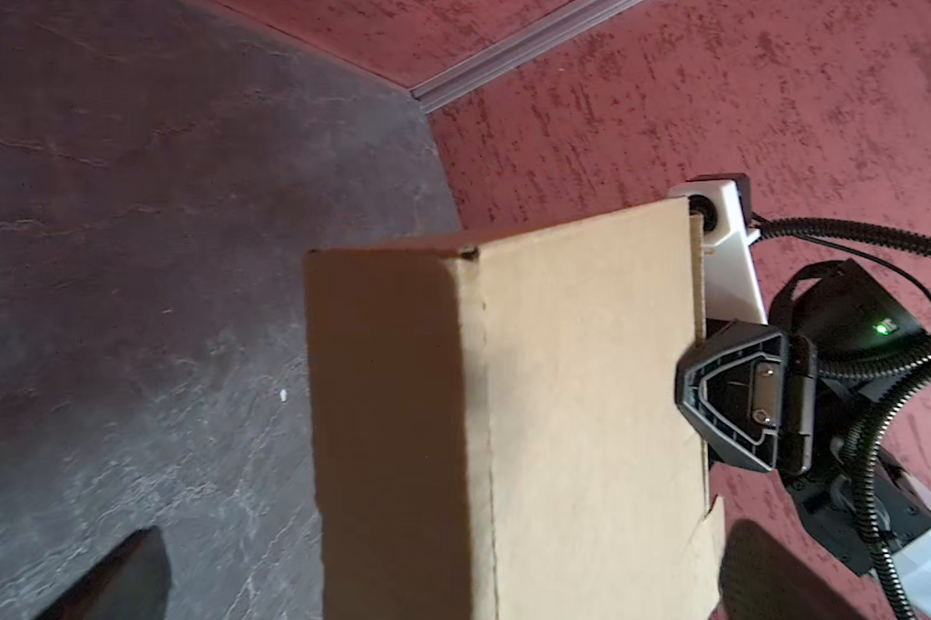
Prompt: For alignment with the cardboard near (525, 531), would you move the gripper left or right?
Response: Right

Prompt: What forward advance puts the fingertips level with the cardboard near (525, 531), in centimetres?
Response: Approximately 1.5 cm

